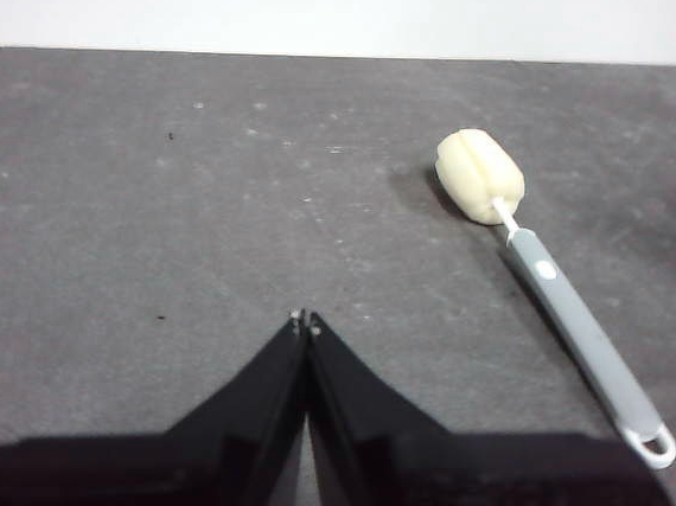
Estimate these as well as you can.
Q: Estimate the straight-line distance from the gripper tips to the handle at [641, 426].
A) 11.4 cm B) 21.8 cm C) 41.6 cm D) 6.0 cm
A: B
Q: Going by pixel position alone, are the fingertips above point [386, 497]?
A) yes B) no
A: A
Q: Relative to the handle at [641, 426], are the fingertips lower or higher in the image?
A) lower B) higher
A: B
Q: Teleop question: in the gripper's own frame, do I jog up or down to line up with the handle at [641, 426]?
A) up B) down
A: B
